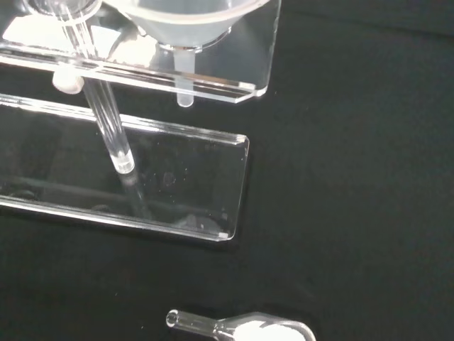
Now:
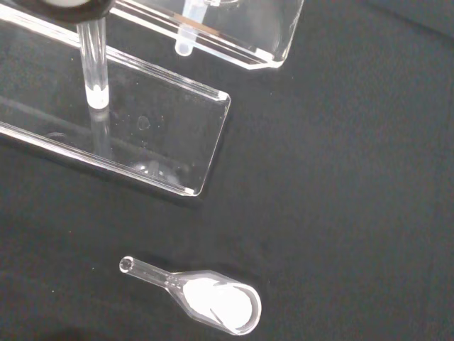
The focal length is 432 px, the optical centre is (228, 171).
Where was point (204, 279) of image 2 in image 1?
[253, 322]
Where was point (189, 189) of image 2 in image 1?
[223, 233]
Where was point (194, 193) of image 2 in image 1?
[228, 237]
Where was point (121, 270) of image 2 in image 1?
[168, 324]
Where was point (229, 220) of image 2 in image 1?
[268, 258]
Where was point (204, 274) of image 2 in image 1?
[252, 317]
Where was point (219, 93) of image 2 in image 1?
[237, 137]
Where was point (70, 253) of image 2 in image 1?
[118, 315]
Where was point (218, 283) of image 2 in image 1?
[264, 323]
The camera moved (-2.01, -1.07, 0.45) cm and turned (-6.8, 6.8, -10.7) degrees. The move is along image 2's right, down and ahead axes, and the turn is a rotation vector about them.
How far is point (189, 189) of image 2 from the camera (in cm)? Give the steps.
Same point in image 1: (223, 233)
Lens distortion: small
Corrected for the turn = (223, 233) rotated by (6.8, -6.8, 10.7) degrees = (165, 175)
Parallax in x = 165 − 189 = -24 px
Pixels from centre = 165 − 228 = -63 px
Depth = (focal length × move right − pixels from centre × move ahead) ÷ parallax = (432 × (-2.01) − (-63) × 0.45) ÷ (-24) = (-868.32 − (-28.35)) ÷ (-24) = -839.97 ÷ (-24) = 35.0 cm
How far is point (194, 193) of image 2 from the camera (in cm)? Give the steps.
Same point in image 1: (228, 237)
Lens distortion: small
Corrected for the turn = (228, 237) rotated by (6.8, -6.8, 10.7) degrees = (170, 180)
Parallax in x = 170 − 194 = -24 px
Pixels from centre = 170 − 228 = -58 px
Depth = (focal length × move right − pixels from centre × move ahead) ÷ parallax = (432 × (-2.01) − (-58) × 0.45) ÷ (-24) = (-868.32 − (-26.1)) ÷ (-24) = -842.22 ÷ (-24) = 35.1 cm
